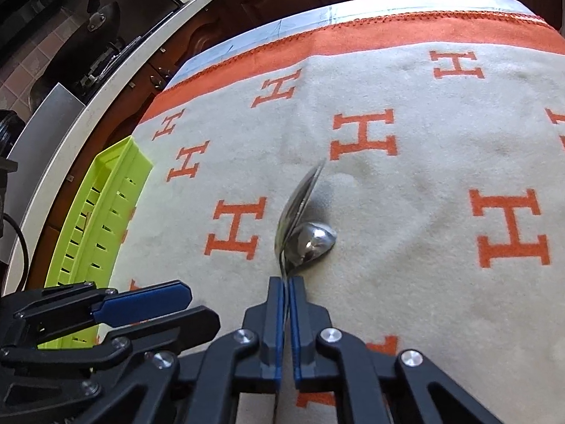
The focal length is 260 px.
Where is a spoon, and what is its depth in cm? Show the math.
Location: (310, 240)
Opposite edges: (284, 255), (332, 228)
Size in the image = sqrt((332 - 284)**2 + (255 - 228)**2) = 55 px
Physical size ~ 3.0 cm
Distance from the camera = focal length * physical size / size in the image = 260 * 3.0 / 55 = 14.2 cm
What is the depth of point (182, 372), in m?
0.064
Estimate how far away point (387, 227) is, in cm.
13.3
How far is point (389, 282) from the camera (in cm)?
12.0
